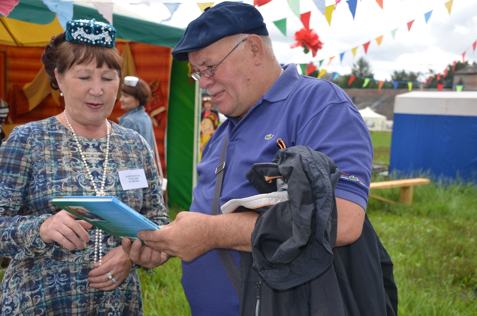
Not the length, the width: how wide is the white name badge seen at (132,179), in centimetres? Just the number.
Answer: 7.0
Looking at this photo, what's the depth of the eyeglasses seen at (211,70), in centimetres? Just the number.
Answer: 127.3
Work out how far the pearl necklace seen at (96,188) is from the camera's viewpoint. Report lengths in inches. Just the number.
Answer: 52.5
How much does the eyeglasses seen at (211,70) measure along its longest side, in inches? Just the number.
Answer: 6.3
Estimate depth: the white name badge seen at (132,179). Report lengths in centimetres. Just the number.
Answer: 140.5
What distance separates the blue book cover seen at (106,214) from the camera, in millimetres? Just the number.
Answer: 1117
